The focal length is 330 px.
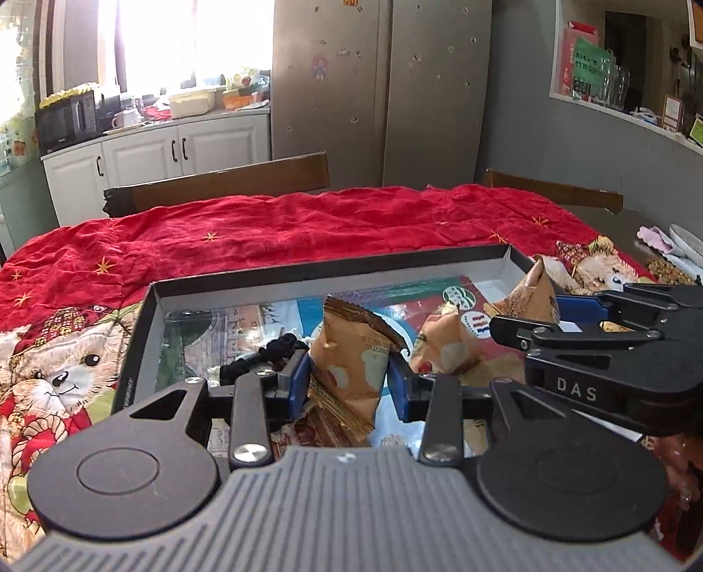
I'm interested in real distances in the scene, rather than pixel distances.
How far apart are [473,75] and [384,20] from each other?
0.449 meters

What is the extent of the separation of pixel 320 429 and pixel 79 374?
0.622 ft

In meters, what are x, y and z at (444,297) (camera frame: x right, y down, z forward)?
(0.081, 0.014, 0.265)

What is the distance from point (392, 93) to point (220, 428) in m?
1.280

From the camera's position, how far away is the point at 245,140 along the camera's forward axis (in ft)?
4.645

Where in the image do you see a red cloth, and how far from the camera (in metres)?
(264, 228), 0.361 metres

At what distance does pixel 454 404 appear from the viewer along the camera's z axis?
82 mm

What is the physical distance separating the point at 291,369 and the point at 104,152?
1784mm

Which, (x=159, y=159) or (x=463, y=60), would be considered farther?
(x=159, y=159)

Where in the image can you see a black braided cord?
(264, 357)

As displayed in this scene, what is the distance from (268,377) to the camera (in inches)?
4.25

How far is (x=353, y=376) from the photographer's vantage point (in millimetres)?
136

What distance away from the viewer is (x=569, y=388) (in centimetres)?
10.2

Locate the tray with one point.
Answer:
(334, 266)

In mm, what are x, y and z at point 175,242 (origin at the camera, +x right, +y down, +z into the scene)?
(-192, -41, 327)

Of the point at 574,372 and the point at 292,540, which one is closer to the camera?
the point at 292,540

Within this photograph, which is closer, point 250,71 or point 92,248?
point 92,248

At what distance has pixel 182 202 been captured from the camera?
561mm

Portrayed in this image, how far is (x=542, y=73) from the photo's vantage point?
91.2 centimetres

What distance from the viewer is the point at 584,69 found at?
0.724m
